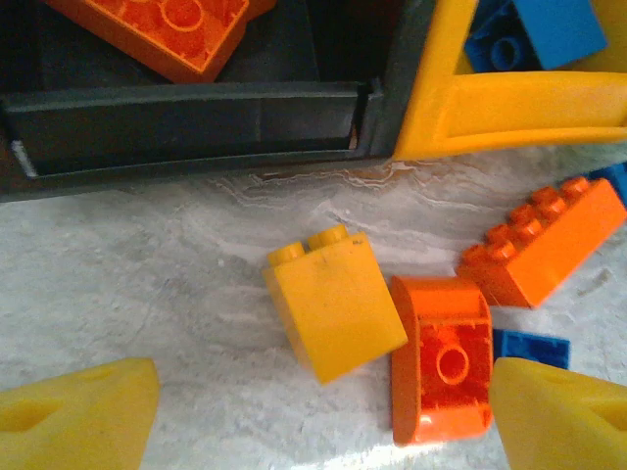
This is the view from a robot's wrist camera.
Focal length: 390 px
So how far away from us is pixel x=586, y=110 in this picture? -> about 14.3cm
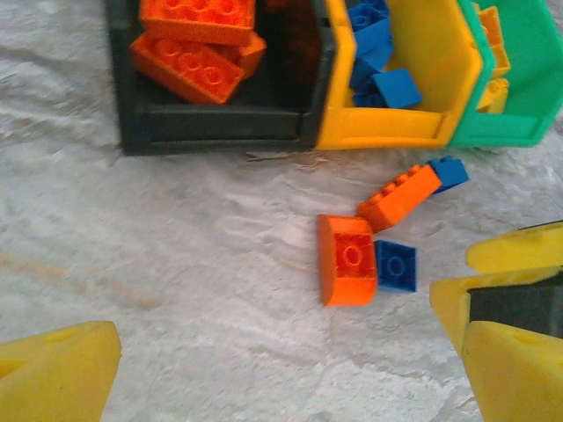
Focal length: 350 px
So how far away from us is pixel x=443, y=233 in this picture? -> about 29.2cm
